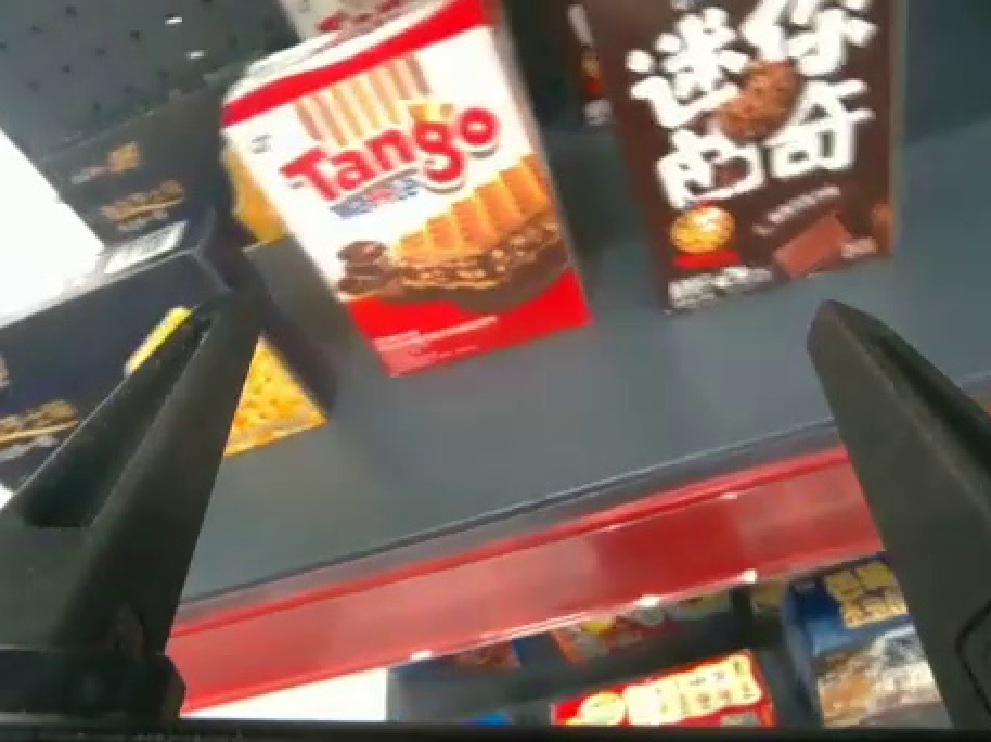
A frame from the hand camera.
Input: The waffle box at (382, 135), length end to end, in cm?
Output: 13.9 centimeters
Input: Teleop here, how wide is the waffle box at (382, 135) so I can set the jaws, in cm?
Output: 9.8 centimeters
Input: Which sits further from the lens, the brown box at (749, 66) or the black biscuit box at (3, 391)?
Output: The black biscuit box
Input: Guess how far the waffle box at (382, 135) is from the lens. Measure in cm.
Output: 24.6 centimeters
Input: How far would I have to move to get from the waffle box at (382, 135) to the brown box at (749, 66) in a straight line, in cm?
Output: 12.2 centimeters
